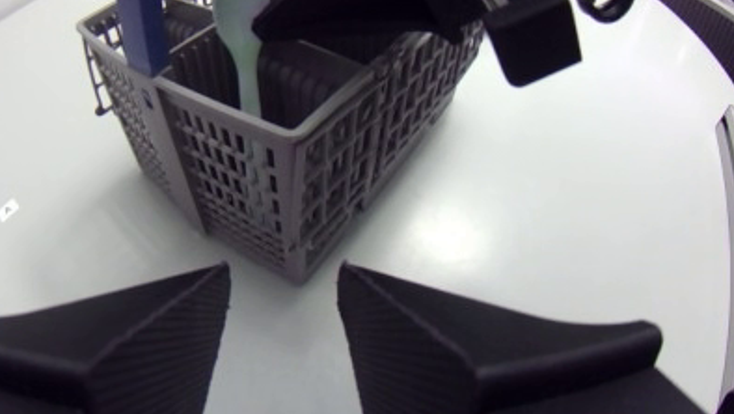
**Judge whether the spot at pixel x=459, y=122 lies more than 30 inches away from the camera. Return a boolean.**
False

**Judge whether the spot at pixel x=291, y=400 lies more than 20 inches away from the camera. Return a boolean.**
False

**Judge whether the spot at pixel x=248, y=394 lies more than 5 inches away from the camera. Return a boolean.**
True

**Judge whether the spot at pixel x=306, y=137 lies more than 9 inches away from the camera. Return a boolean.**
False

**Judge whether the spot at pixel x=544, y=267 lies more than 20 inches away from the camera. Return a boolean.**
False

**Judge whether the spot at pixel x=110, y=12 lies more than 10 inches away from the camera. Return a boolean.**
False

